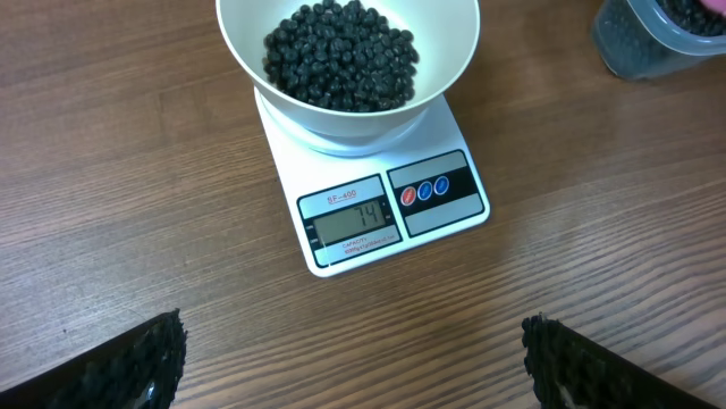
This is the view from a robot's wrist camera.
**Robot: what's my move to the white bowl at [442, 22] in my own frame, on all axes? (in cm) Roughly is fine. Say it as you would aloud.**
Six centimetres right / seven centimetres up / twenty-four centimetres forward.

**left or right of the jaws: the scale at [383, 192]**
Right.

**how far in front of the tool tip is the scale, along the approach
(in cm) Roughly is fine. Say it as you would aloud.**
Nineteen centimetres.

